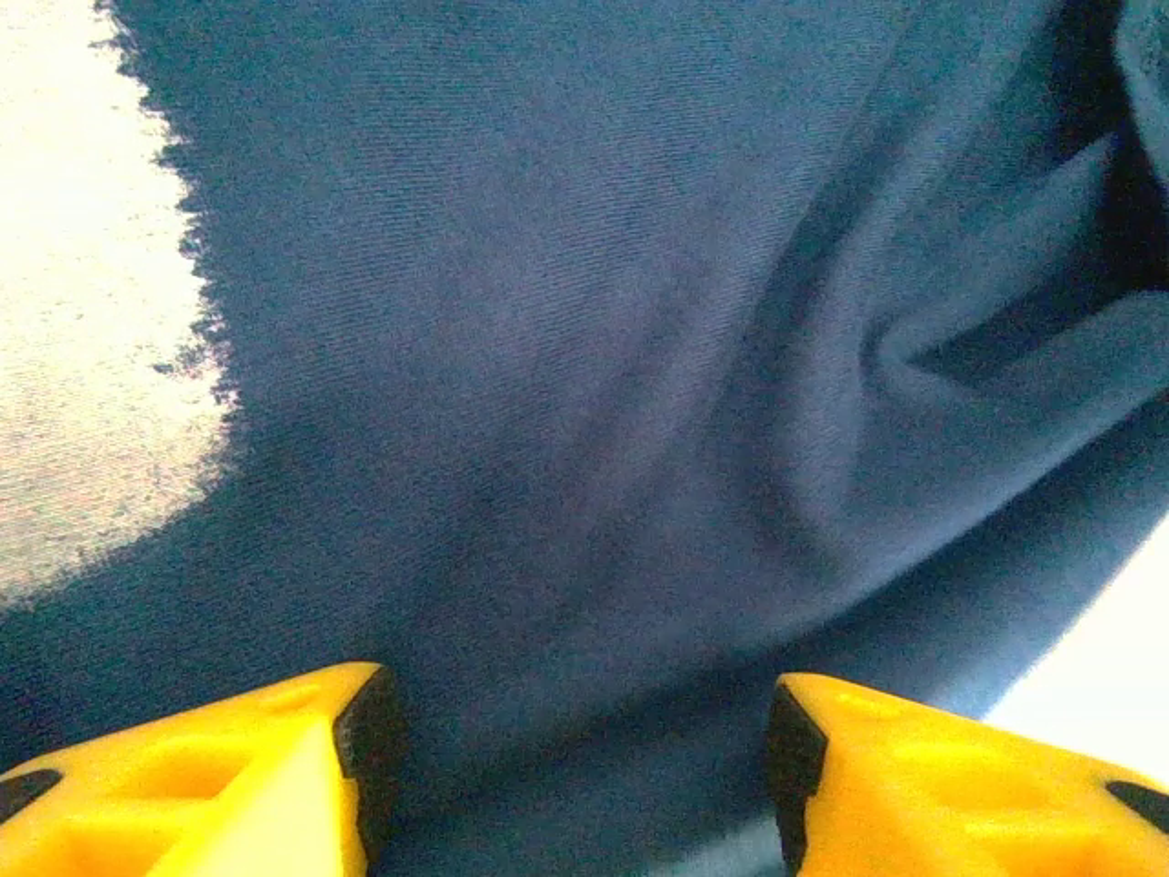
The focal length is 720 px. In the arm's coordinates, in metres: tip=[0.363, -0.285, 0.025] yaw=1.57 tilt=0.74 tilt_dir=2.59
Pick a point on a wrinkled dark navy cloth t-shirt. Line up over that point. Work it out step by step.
Wrinkled dark navy cloth t-shirt: pixel (696, 351)
Where the gripper would land: (553, 696)
Gap right in the image ≈ 0.023 m
Gap up in the image ≈ 0.052 m
Image right, in the arm's axes = (cos(yaw), sin(yaw)) = (cos(1.57), sin(1.57)) = (0.001, 1.000)
Image up, in the arm's axes = (-sin(yaw), cos(yaw)) = (-1.000, 0.001)
Move = gap right × image right + gap up × image up = 0.023 × (0.001, 1.000) + 0.052 × (-1.000, 0.001) = (-0.052, 0.023) m
New position = tip + move = (0.363, -0.285) + (-0.052, 0.023) = (0.311, -0.262) m
Length of the move = √((-0.052)² + 0.023²) = 0.057 m
Already lined up (within 0.02 m)? 0.057 ≥ 0.02, so no
